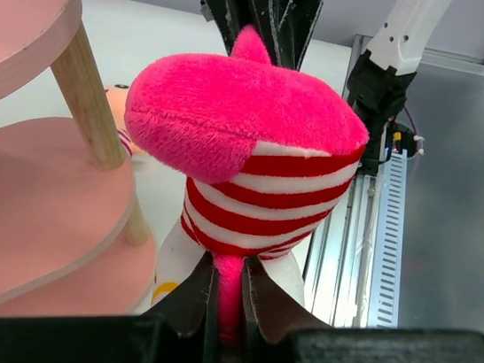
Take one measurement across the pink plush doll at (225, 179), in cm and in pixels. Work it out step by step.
Real span ≈ 6.9 cm
Edges: (135, 143), (324, 219)
Apparent span = √((324 - 135)² + (219 - 143)²) = 204 px
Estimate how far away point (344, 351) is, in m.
0.032
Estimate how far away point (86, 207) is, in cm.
30.1
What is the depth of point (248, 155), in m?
0.097
